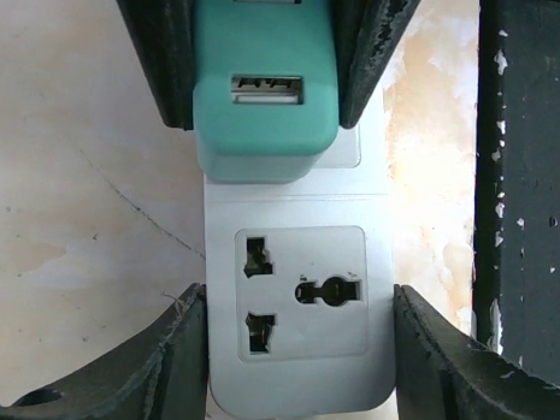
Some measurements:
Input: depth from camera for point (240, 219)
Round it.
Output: 5 inches
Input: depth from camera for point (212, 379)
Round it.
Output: 5 inches
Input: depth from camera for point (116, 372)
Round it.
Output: 3 inches
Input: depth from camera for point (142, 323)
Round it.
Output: 6 inches
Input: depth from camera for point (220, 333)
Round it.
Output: 5 inches
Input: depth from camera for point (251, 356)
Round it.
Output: 5 inches
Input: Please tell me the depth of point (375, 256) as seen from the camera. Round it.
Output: 5 inches
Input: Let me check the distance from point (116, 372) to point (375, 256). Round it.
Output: 3 inches
